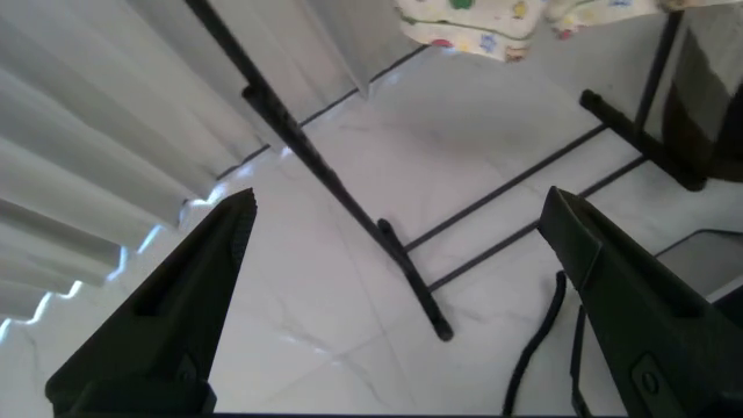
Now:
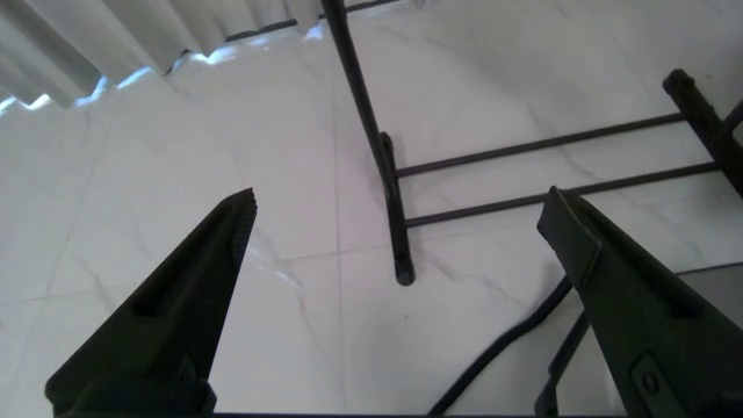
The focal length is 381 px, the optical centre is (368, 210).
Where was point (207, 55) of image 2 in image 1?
[205, 198]
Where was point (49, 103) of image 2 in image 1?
[83, 287]
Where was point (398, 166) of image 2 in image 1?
[404, 244]
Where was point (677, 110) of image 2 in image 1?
[599, 122]
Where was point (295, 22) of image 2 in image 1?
[268, 145]
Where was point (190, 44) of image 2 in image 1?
[187, 194]
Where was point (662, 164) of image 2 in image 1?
[604, 170]
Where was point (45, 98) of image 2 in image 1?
[78, 283]
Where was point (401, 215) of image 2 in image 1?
[421, 283]
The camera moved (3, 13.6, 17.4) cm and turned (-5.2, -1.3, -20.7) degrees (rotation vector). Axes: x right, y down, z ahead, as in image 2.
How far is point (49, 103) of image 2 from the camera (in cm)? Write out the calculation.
Match in image 1: (83, 287)
Lens distortion: small
Corrected for the turn = (83, 287) rotated by (5.2, 1.3, 20.7) degrees = (94, 150)
Shift in y = 150 - 103 = 47 px
Pixels from centre = 150 - 210 = -60 px
Depth = (focal length * move down - pixels from centre * move ahead) / shift = (381 * 13.6 - (-60) * 17.4) / 47 = (5181.6 - (-1044)) / 47 = 6225.6 / 47 = 132.5 cm
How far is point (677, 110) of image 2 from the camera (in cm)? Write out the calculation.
Match in image 1: (599, 122)
Lens distortion: small
Corrected for the turn = (599, 122) rotated by (5.2, 1.3, 20.7) degrees = (638, 177)
Shift in y = 177 - 110 = 67 px
Pixels from centre = 177 - 210 = -33 px
Depth = (focal length * move down - pixels from centre * move ahead) / shift = (381 * 13.6 - (-33) * 17.4) / 67 = (5181.6 - (-574.2)) / 67 = 5755.8 / 67 = 85.9 cm
